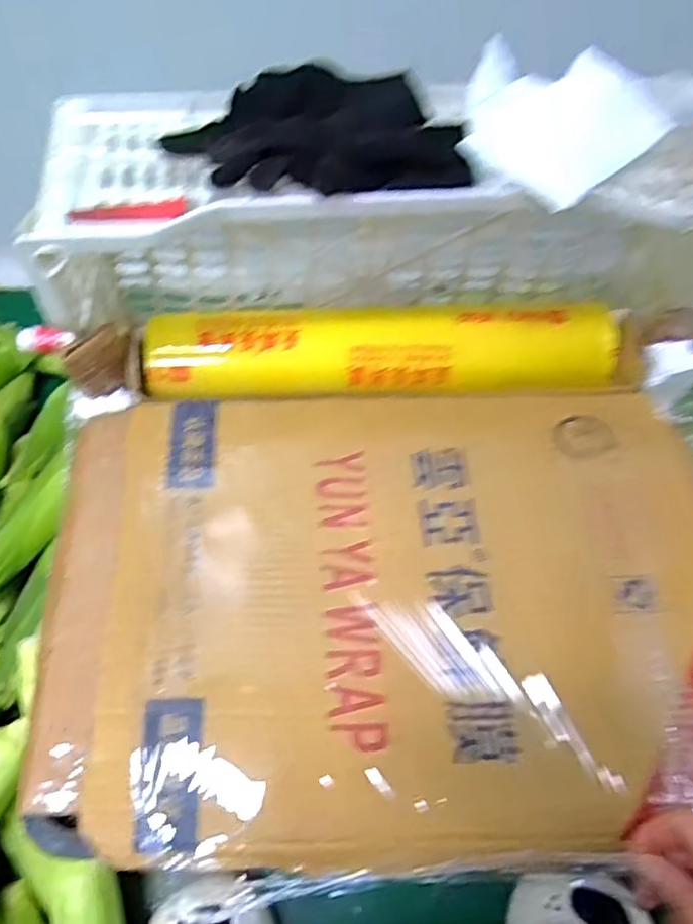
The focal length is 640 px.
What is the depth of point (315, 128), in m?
0.443
